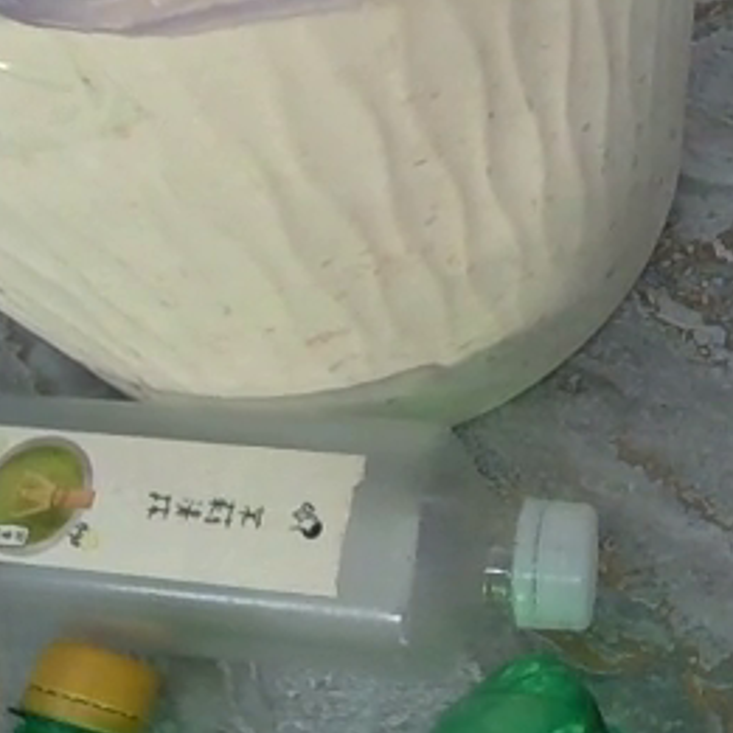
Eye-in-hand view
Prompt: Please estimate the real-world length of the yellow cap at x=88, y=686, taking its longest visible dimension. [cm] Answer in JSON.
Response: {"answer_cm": 2.8}

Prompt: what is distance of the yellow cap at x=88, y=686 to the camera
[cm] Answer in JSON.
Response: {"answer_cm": 25.5}

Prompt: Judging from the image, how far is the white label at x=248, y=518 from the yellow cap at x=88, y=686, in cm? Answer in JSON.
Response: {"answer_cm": 5.5}

